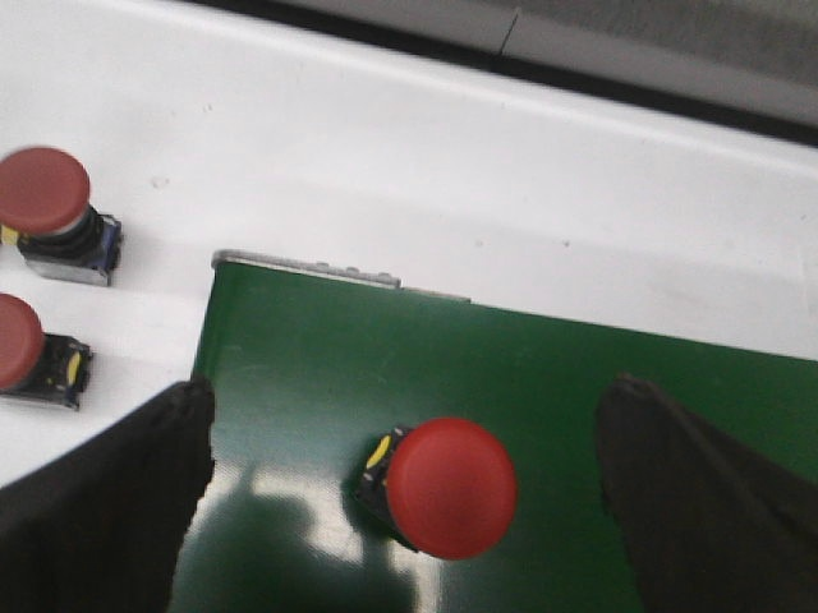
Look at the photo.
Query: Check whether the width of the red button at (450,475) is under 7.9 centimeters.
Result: Yes.
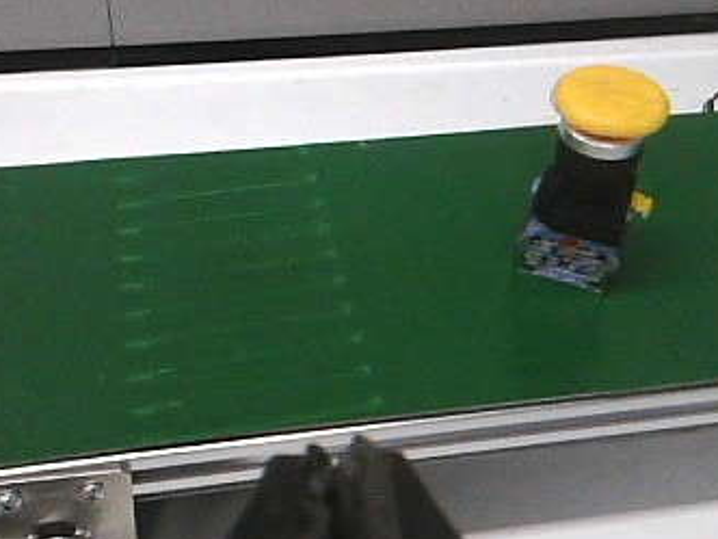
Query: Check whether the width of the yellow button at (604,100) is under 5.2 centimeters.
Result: Yes.
